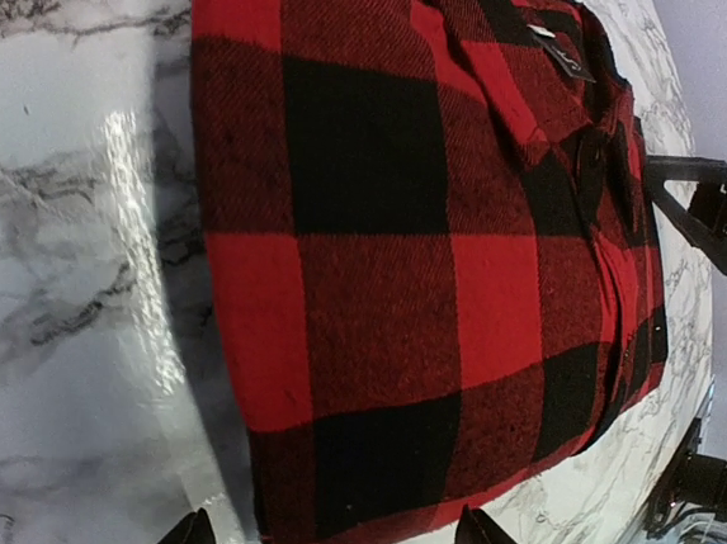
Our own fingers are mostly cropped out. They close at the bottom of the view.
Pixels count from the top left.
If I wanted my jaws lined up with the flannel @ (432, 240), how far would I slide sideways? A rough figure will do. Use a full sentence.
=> Measured sideways from the fingers, the position of the flannel @ (432, 240) is 2 cm right.
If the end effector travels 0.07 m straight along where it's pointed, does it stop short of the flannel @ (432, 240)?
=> no
